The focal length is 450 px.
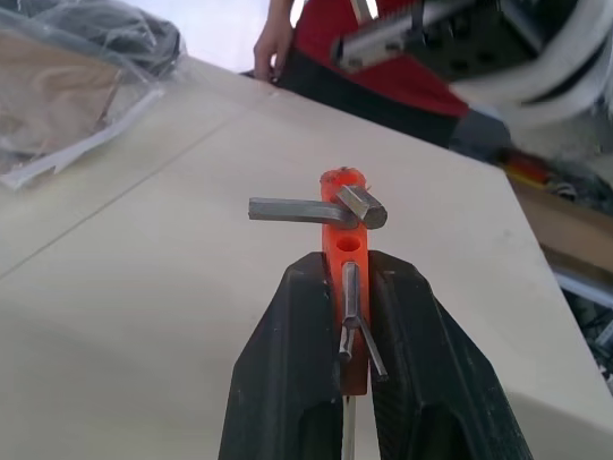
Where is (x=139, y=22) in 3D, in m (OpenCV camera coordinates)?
(-0.181, -0.227, 0.481)

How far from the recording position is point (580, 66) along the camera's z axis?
0.16 m

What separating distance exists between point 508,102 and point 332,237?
0.12 m

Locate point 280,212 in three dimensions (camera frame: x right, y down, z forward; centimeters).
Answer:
(-0.5, -0.3, 8.4)

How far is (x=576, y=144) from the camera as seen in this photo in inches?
8.06

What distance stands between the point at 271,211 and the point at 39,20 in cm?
50.5

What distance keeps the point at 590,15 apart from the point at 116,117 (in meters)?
0.34

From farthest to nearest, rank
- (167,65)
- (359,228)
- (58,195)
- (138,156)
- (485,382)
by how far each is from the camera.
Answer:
(167,65) → (138,156) → (58,195) → (359,228) → (485,382)

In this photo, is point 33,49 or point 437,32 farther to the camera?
point 33,49

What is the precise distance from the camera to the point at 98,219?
0.31 metres

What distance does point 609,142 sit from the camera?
0.20 m

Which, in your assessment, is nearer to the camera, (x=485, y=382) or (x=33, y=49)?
(x=485, y=382)

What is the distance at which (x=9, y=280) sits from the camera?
0.24 meters

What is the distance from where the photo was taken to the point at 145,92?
41.7 cm

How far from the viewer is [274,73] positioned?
820 mm

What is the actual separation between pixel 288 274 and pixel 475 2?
0.341ft

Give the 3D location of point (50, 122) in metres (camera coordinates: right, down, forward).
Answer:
(-0.188, -0.079, 0.323)

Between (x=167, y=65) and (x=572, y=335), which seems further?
(x=167, y=65)

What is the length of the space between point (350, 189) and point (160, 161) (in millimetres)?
352

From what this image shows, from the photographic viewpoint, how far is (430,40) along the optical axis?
0.467ft

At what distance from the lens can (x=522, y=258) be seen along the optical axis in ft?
1.52

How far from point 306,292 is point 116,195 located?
0.30 metres

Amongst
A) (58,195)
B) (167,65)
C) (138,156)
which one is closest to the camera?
(58,195)
